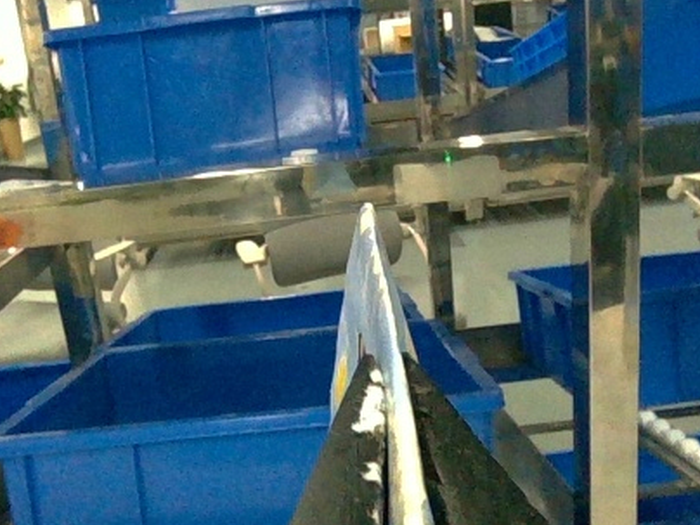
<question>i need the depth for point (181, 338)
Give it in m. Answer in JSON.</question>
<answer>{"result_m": 1.249}</answer>
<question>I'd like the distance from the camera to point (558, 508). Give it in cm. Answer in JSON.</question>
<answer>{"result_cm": 70.5}</answer>
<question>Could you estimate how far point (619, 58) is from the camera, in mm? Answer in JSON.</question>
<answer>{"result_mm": 465}</answer>
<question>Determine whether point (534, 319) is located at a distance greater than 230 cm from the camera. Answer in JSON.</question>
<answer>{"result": false}</answer>
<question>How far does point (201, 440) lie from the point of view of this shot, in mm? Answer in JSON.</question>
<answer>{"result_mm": 630}</answer>
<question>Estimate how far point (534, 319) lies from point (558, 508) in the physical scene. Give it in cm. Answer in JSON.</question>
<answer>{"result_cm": 53.5}</answer>
